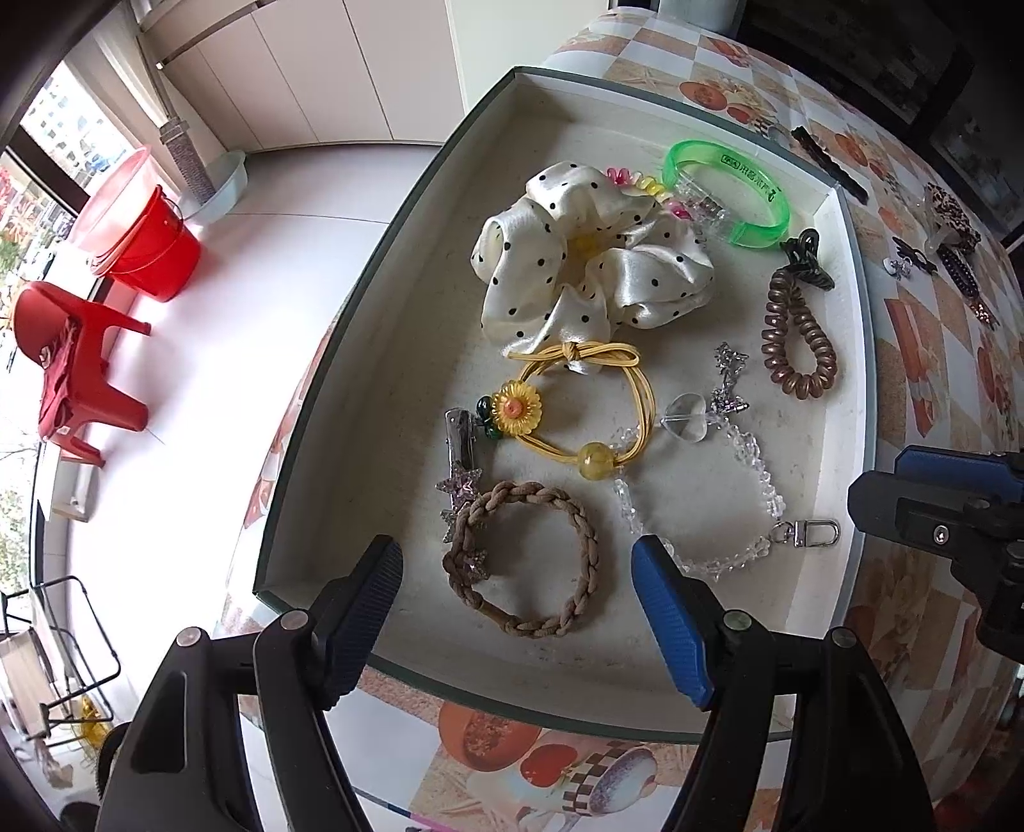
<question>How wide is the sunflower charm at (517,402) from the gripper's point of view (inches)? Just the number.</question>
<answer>0.7</answer>
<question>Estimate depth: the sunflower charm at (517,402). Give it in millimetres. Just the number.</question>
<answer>133</answer>
